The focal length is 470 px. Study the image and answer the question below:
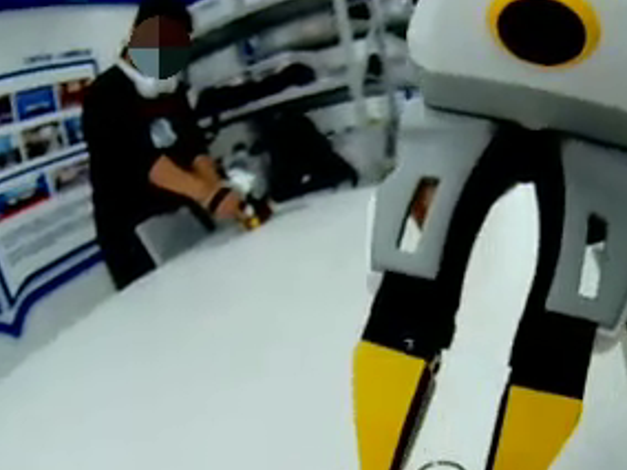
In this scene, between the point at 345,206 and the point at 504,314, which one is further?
the point at 345,206

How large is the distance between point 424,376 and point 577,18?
3.99 inches

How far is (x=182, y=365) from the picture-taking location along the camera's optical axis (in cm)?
65.4

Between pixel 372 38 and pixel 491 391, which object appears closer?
pixel 491 391

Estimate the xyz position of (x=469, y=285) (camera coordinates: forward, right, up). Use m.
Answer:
(0.651, 0.225, -0.071)

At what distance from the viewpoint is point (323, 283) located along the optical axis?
0.819 meters

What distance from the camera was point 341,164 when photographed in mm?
2368

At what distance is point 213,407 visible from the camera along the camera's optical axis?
0.511 metres

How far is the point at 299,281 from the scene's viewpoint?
0.874 meters

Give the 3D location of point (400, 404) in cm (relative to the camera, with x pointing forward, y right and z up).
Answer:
(11.7, 2.3, -4.5)

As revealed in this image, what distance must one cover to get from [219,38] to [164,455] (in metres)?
2.821

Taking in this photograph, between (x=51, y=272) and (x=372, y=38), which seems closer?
(x=51, y=272)

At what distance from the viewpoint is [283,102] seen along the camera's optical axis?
2.497 meters

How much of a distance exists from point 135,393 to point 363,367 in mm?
581

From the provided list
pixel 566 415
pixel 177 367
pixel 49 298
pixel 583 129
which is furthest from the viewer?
pixel 49 298

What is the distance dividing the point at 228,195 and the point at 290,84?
1.161 m

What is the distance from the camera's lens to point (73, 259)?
7.702ft

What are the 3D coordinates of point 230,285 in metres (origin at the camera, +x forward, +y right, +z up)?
(0.980, -0.176, -0.101)

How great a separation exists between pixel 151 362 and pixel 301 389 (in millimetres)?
320

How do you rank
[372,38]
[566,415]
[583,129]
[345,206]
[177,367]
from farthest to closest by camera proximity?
1. [372,38]
2. [345,206]
3. [177,367]
4. [583,129]
5. [566,415]

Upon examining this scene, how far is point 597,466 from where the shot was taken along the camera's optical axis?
0.264 metres

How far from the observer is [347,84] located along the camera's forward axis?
2.251 metres

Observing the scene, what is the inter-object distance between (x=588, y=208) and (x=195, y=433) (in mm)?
461
